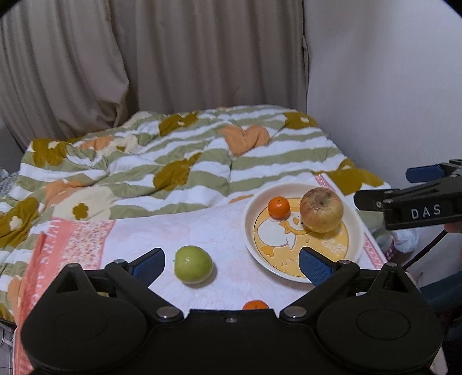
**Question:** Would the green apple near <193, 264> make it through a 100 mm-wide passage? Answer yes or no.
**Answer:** yes

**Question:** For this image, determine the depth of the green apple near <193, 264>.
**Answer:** approximately 27.6 cm

